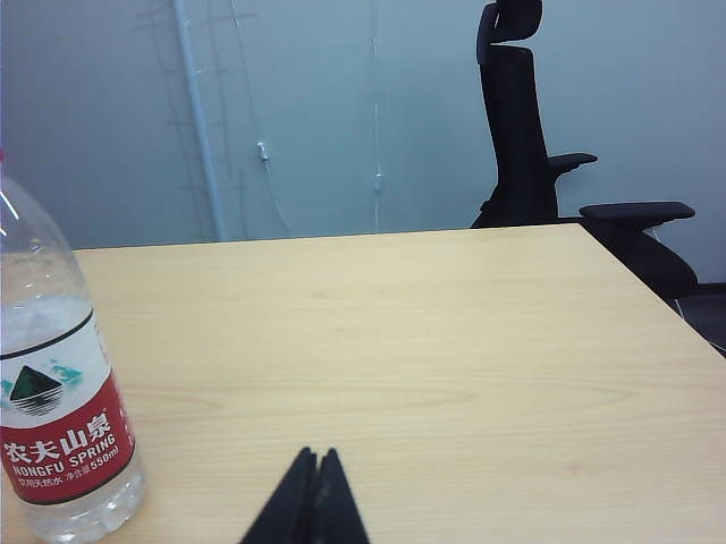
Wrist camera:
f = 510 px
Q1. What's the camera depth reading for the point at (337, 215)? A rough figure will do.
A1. About 1.9 m.

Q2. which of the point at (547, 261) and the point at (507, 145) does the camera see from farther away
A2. The point at (507, 145).

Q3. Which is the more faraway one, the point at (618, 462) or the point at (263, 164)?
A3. The point at (263, 164).

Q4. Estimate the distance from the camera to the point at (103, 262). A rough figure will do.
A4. About 0.7 m.

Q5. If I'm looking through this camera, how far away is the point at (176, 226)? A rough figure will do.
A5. About 2.0 m.

